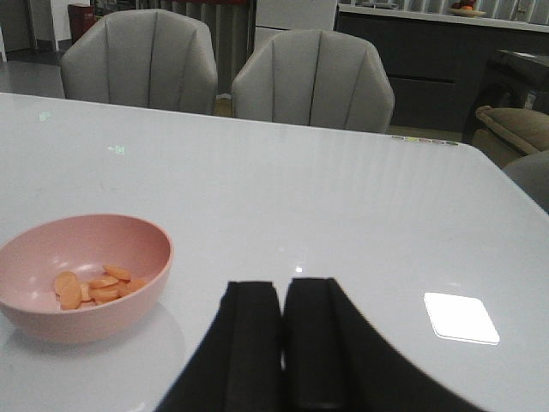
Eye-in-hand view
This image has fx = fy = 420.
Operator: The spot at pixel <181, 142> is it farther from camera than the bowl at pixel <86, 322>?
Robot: Yes.
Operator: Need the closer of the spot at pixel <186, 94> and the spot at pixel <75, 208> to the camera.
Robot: The spot at pixel <75, 208>.
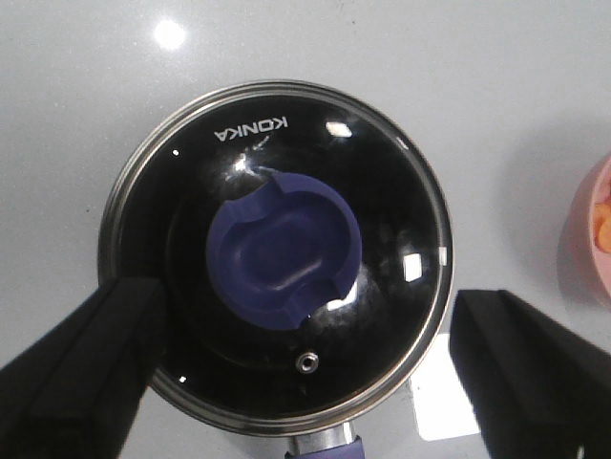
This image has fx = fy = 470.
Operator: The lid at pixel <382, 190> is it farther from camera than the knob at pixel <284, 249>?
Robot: Yes.
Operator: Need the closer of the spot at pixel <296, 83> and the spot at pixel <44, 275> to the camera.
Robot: The spot at pixel <296, 83>.
